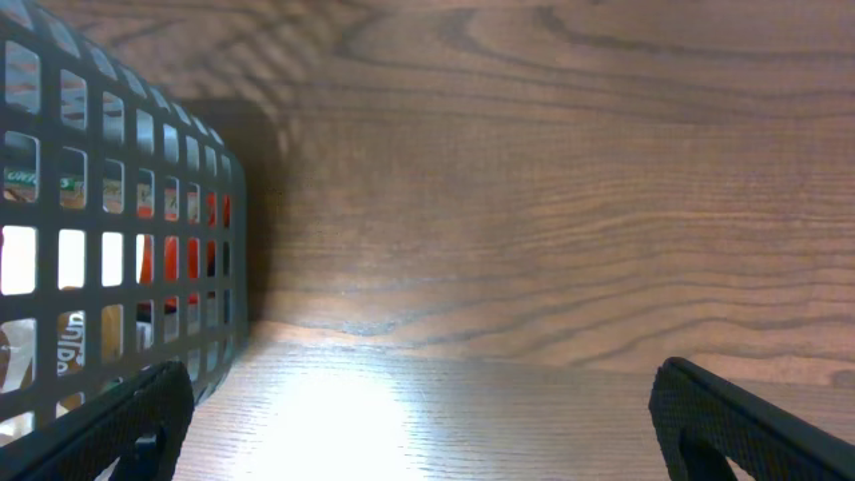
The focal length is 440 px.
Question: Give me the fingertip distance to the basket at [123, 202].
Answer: I'd put it at 20.1 centimetres.

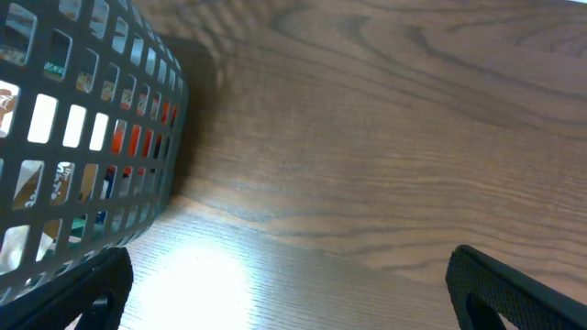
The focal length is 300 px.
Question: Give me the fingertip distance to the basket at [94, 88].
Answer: I'd put it at 18.1 centimetres.

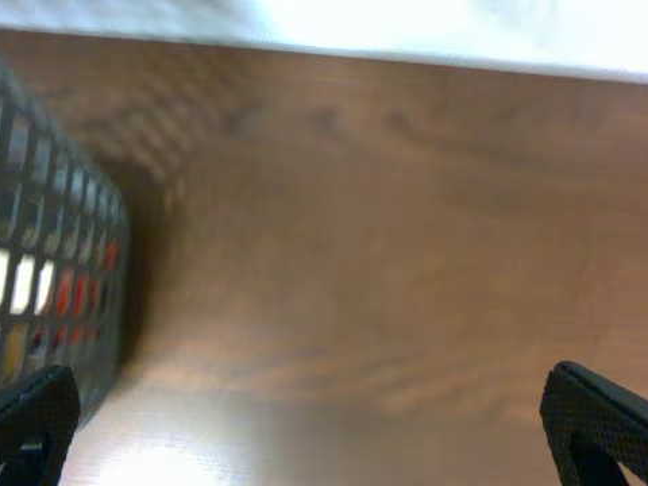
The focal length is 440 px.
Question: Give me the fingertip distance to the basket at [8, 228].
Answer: I'd put it at 20.0 centimetres.

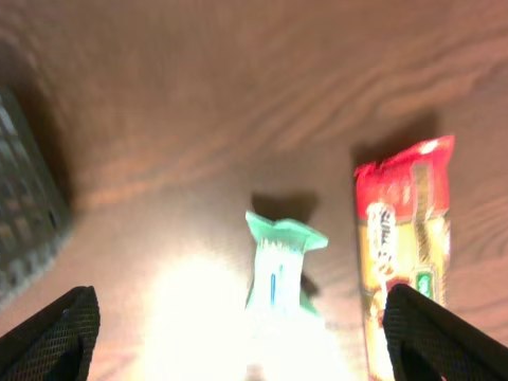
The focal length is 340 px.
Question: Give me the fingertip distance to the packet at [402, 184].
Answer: I'd put it at 27.4 centimetres.

